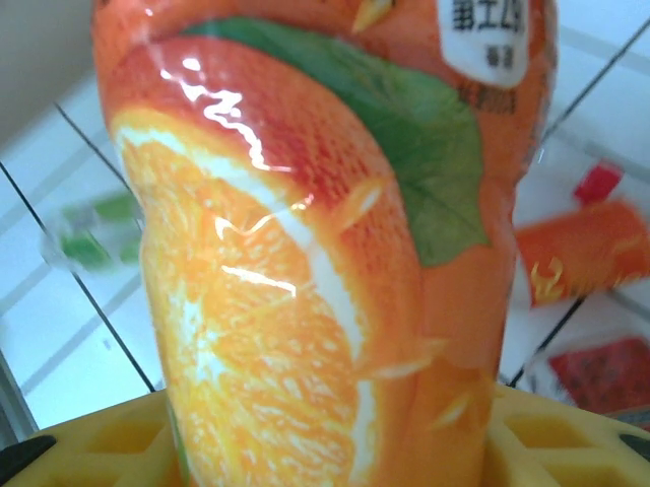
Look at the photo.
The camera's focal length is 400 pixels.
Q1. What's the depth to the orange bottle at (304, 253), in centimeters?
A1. 5.1 centimeters

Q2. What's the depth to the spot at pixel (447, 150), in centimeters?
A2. 5.4 centimeters

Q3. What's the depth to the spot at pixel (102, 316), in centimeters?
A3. 38.3 centimeters

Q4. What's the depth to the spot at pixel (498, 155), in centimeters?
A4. 5.8 centimeters

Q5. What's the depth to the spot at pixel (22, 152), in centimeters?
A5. 50.7 centimeters

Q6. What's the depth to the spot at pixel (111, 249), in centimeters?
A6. 36.0 centimeters

